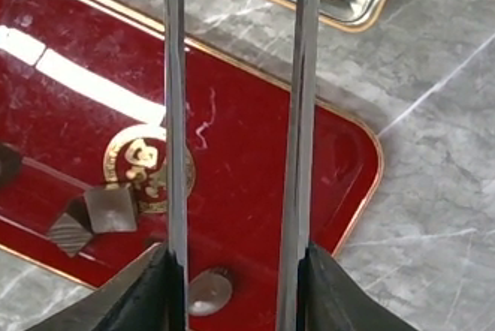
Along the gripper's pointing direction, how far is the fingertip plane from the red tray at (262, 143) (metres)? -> About 0.156 m
